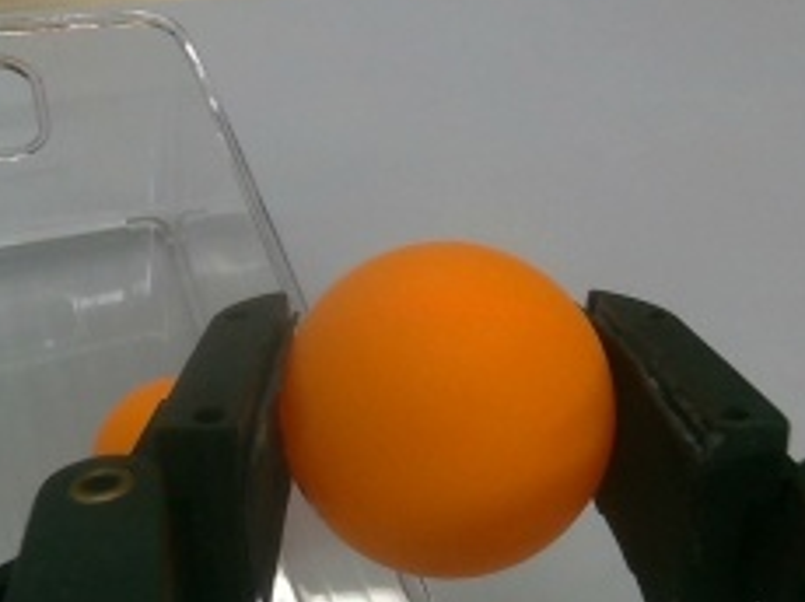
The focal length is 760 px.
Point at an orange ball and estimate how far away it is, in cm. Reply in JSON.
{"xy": [449, 404], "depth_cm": 6.9}
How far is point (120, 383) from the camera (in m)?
0.21
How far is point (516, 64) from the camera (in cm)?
33.9
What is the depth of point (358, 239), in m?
0.26
